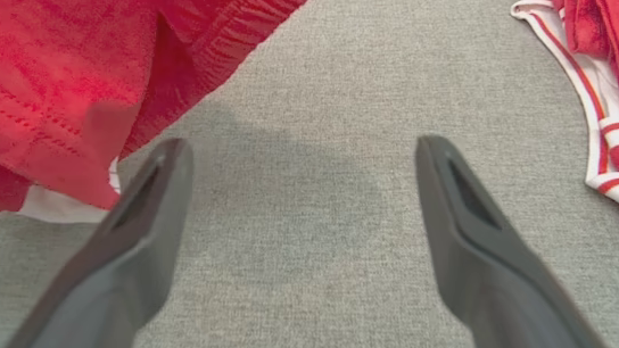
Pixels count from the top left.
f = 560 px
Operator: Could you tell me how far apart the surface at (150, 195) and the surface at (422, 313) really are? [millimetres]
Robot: My estimate is 149 mm.
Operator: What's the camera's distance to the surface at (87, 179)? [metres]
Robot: That's 0.17 m.
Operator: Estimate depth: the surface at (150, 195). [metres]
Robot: It's 0.09 m away.
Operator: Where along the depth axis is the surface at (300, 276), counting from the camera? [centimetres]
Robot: Maybe 23 cm.
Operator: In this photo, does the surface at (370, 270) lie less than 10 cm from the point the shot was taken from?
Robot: No.
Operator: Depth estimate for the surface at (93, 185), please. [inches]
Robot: Close to 7 in.
